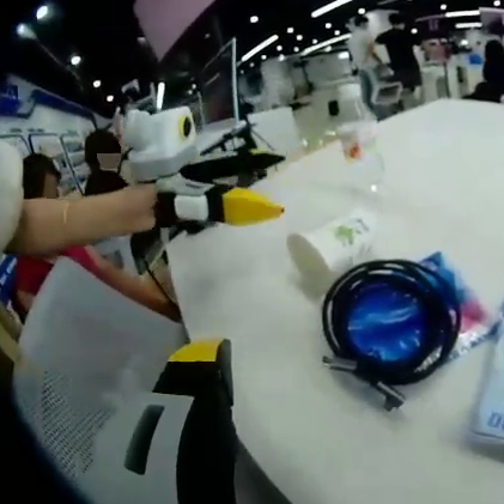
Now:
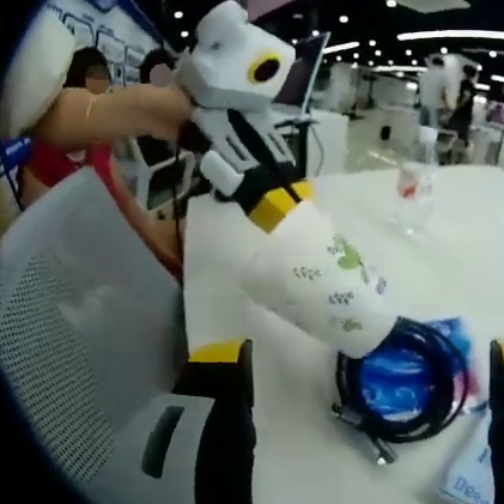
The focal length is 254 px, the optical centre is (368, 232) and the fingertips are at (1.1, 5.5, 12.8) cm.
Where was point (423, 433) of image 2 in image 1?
[431, 366]
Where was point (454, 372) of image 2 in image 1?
[448, 305]
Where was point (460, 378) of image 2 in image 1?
[456, 309]
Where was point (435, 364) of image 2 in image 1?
[426, 302]
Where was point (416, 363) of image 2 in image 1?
[410, 308]
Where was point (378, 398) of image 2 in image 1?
[377, 348]
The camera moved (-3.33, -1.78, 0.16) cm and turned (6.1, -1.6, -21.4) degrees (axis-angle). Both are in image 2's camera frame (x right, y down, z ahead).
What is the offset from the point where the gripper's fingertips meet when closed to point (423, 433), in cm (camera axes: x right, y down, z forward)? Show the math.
In image 1: (431, 366)
Lens distortion: too large to triangulate
Estimated depth ~ 14.3 cm
Right of the camera ~ 4.1 cm
Down from the camera ~ 15.2 cm
Offset = (right, down, depth) - fingertips = (4.1, 15.2, 14.3) - (1.1, 5.5, 12.8) = (3.0, 9.7, 1.5) cm
Between the fingers? no
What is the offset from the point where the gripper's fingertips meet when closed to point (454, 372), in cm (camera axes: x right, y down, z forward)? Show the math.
In image 1: (448, 305)
Lens distortion: too large to triangulate
Estimated depth ~ 18.6 cm
Right of the camera ~ 7.4 cm
Down from the camera ~ 12.1 cm
Offset = (right, down, depth) - fingertips = (7.4, 12.1, 18.6) - (1.1, 5.5, 12.8) = (6.3, 6.6, 5.8) cm
Between the fingers? no
